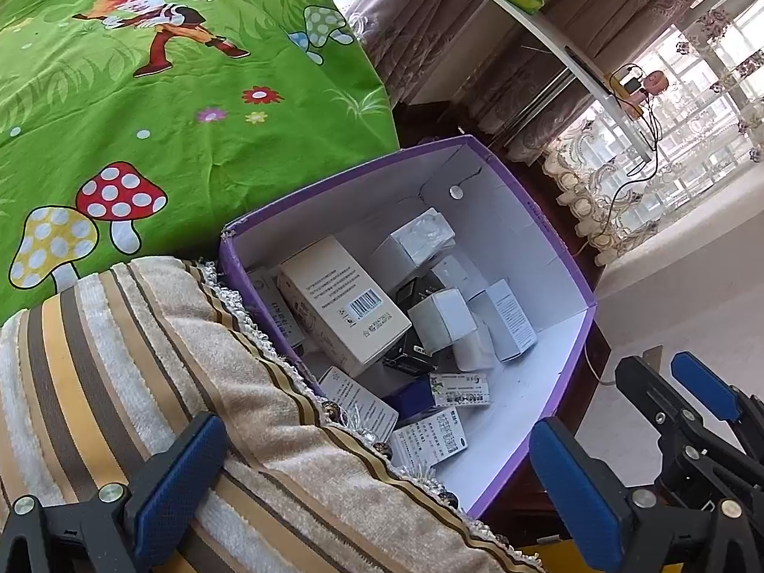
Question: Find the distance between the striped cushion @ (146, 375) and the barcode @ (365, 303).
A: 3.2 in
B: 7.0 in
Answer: B

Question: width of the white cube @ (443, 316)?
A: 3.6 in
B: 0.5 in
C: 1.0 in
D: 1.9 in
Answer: D

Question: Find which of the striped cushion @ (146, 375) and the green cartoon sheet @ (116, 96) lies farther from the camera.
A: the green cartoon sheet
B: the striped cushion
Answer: A

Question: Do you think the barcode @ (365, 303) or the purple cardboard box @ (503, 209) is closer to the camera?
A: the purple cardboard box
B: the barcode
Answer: B

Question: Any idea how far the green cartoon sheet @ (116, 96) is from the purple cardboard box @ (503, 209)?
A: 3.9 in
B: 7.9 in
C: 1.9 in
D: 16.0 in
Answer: D

